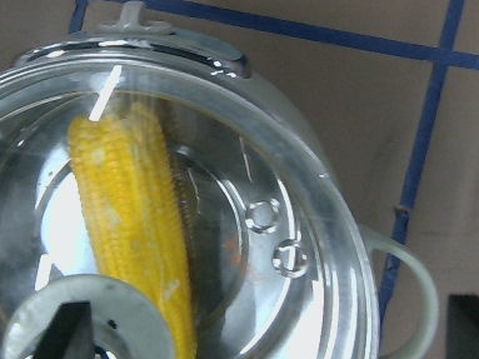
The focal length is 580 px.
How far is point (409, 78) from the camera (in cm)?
38.5
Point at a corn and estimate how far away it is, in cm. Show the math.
Position in the image: (118, 153)
Edge pixels: (98, 264), (184, 243)
Size in pixels = √((184 − 98)² + (264 − 243)²) = 89 px
True size ≈ 4.8 cm
Distance = focal length × true size / size in pixels = 580 × 4.8 / 89 = 31.3 cm
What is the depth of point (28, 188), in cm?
35.7
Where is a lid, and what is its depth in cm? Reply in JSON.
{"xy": [115, 178], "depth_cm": 30.2}
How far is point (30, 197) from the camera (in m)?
0.36
